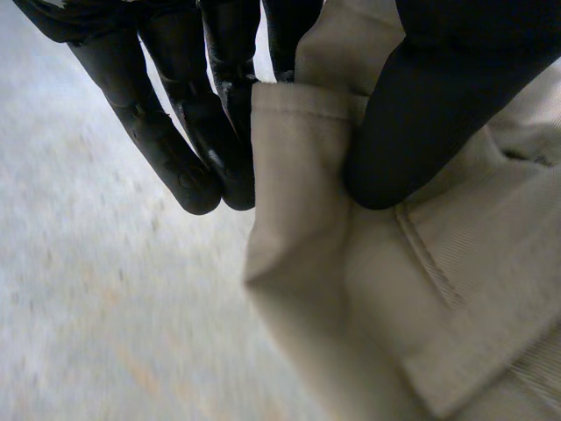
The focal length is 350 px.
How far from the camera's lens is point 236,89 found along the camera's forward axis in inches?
5.45
